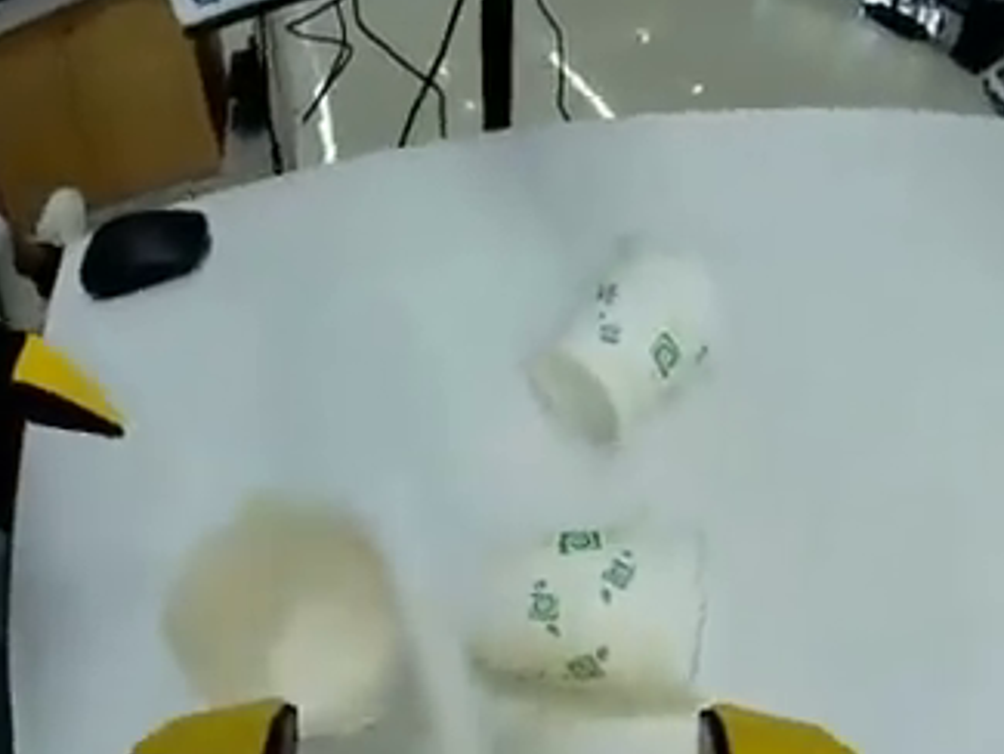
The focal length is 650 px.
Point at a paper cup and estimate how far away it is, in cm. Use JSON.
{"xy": [628, 353], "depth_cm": 28.3}
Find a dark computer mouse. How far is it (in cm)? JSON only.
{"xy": [140, 251], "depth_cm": 38.4}
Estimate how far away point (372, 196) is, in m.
0.45
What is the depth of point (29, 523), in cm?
28.2
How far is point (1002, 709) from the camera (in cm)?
21.9
